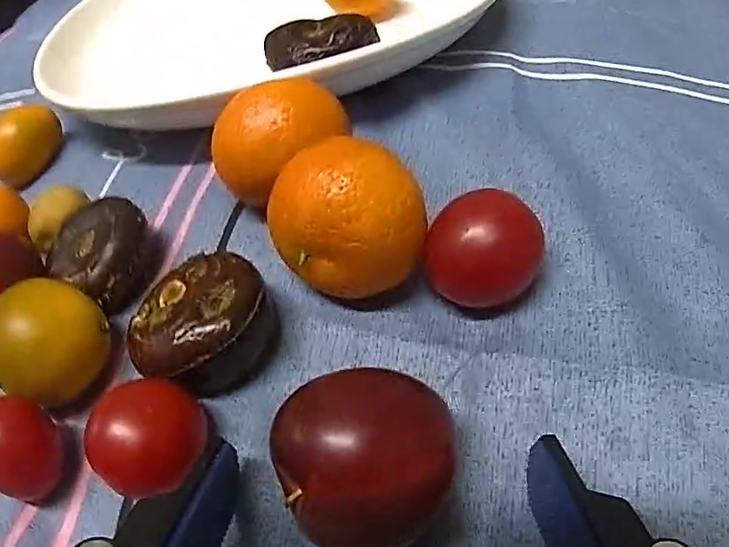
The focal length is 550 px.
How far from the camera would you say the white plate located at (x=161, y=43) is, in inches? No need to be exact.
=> Depth: 11 in.
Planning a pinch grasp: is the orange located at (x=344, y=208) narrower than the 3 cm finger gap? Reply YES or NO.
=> NO.
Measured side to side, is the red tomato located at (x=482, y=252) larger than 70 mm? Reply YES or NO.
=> NO.
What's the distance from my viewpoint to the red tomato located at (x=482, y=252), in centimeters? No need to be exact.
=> The camera is 13 cm from the red tomato located at (x=482, y=252).
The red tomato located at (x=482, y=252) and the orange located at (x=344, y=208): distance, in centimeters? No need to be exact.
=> Approximately 4 cm.
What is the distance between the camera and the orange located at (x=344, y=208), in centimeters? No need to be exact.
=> I'd estimate 13 cm.
